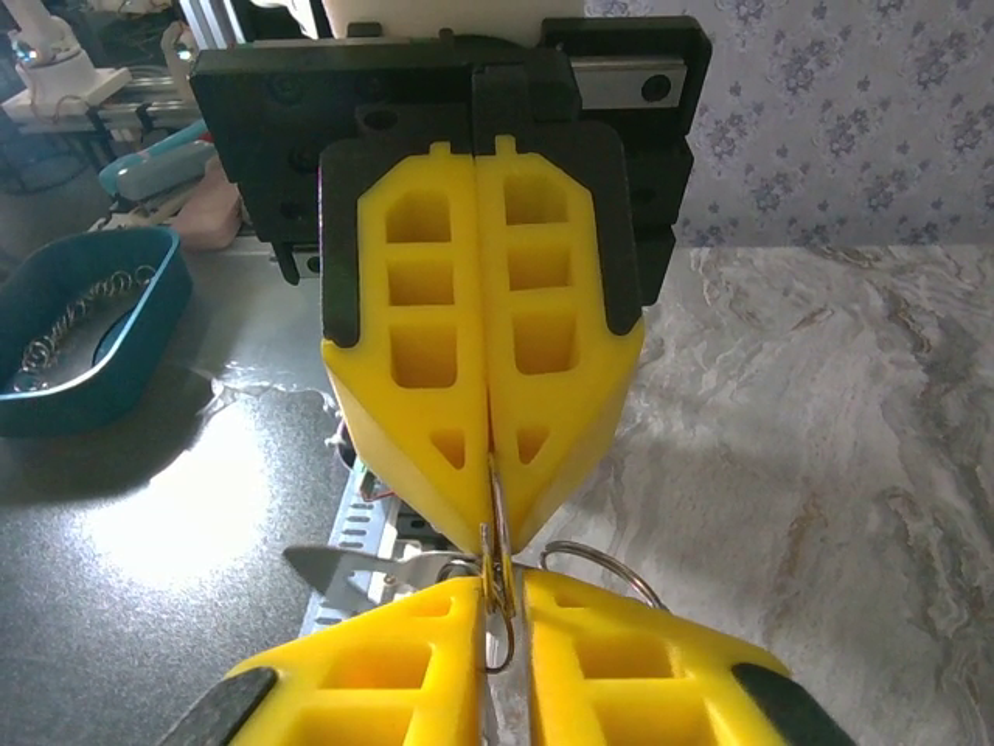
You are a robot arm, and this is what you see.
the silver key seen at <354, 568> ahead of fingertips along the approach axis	25 cm
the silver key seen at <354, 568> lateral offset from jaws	Left: 10 cm
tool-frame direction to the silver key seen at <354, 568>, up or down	Down
